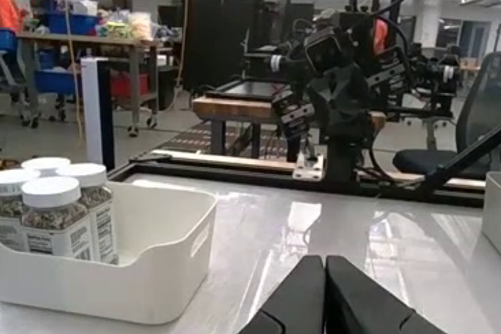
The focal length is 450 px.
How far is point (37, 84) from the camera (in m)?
4.362
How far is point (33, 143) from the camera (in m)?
3.880
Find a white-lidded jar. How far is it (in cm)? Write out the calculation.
Location: (4, 208)
Opposite edges: (0, 241), (12, 170)
Size in the image = √((12 − 0)² + (241 − 170)²) = 72 px
True size ≈ 6.2 cm
Depth = focal length × true size ÷ size in the image = 450 × 6.2 ÷ 72 = 38.8 cm
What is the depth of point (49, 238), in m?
0.367
